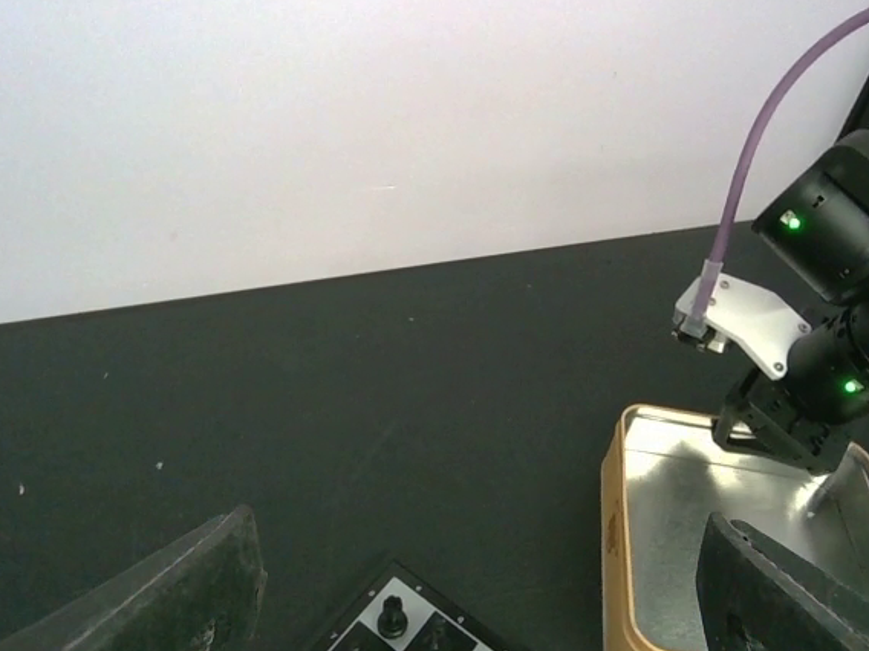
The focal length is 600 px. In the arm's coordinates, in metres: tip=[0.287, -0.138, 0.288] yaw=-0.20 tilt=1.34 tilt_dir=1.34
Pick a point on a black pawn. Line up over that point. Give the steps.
Black pawn: at (392, 622)
Going straight down, the gripper lands: below the image
Gap right in the image ≈ -0.025 m
Gap up in the image ≈ 0.110 m
Image right, in the arm's axes = (cos(yaw), sin(yaw)) = (cos(-0.20), sin(-0.20)) = (0.980, -0.199)
Image up, in the arm's axes = (-sin(yaw), cos(yaw)) = (0.199, 0.980)
Move = gap right × image right + gap up × image up = -0.025 × (0.980, -0.199) + 0.110 × (0.199, 0.980) = (-0.003, 0.113) m
Goal = tip + move = (0.287, -0.138) + (-0.003, 0.113) = (0.284, -0.025) m
Distance to move = √((-0.003)² + 0.113²) = 0.113 m
Already lined up (within 0.02 m)? 0.113 ≥ 0.02, so no
